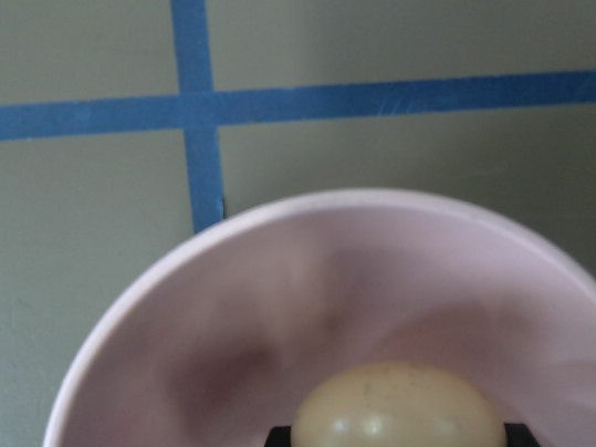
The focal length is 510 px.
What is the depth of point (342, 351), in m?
0.158
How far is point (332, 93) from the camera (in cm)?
15.3
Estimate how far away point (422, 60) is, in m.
0.154
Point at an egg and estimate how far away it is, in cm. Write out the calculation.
Position in the image: (399, 443)
Endpoints: (292, 443), (504, 443)
Apparent size = 504 − 292 = 212 px
Actual size ≈ 5.5 cm
Distance = focal length × actual size / apparent size = 510 × 5.5 / 212 = 13.2 cm
